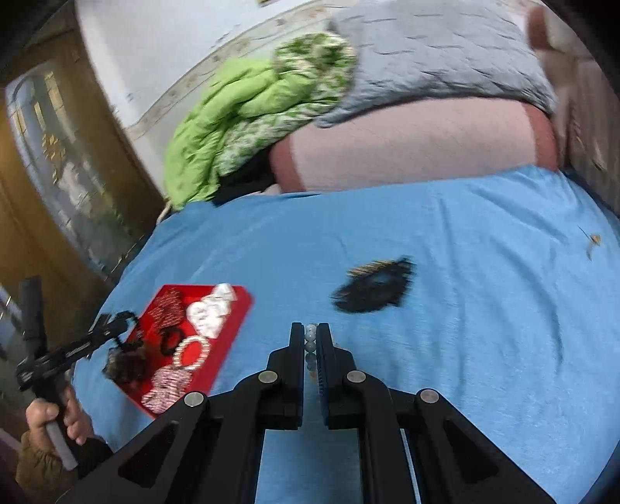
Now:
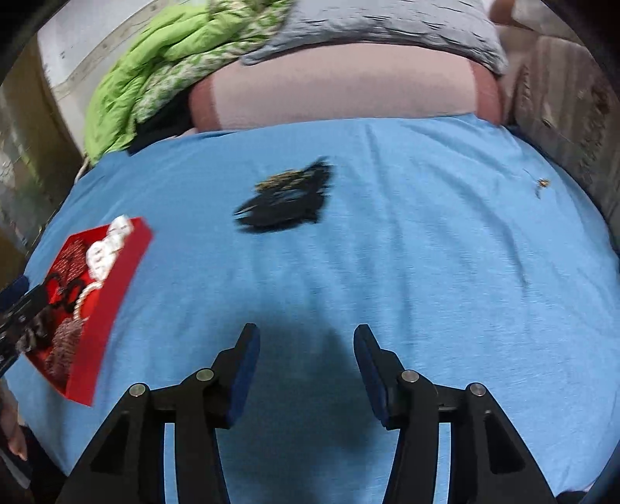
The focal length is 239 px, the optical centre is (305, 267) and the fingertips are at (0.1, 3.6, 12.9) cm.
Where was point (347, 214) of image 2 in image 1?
[423, 299]
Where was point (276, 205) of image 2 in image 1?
[366, 292]
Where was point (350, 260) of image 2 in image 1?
[423, 342]
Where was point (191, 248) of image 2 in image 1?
[290, 319]
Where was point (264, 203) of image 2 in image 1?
[356, 290]
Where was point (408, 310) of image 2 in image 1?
[462, 386]
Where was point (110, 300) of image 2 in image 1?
[217, 358]
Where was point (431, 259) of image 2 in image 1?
[486, 340]
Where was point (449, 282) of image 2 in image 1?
[497, 361]
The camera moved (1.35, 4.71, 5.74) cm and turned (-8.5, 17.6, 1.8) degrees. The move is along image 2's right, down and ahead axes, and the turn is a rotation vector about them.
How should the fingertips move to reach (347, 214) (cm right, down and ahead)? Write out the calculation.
Match in image 1: (423, 299)
Lens distortion: too large to triangulate
Estimated depth ≈ 23.8 cm
Right of the camera = (x − centre x) × depth / focal length = (347 − 305) × 23.8 / 239 = 4.2 cm
Down from the camera = (y − centre y) × depth / focal length = (214 − 267) × 23.8 / 239 = -5.3 cm
From the fingertips = (right, down, depth) − fingertips = (4.2, -5.3, 23.8) − (0.1, 3.6, 12.9) = (4.1, -8.9, 10.9) cm
Between the fingers? no
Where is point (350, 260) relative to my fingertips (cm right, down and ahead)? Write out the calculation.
Match in image 1: (423, 342)
Lens distortion: too large to triangulate
Estimated depth ≈ 20.3 cm
Right of the camera = (x − centre x) × depth / focal length = (350 − 305) × 20.3 / 239 = 3.8 cm
Down from the camera = (y − centre y) × depth / focal length = (260 − 267) × 20.3 / 239 = -0.6 cm
From the fingertips = (right, down, depth) − fingertips = (3.8, -0.6, 20.3) − (0.1, 3.6, 12.9) = (3.7, -4.2, 7.4) cm
Between the fingers? no
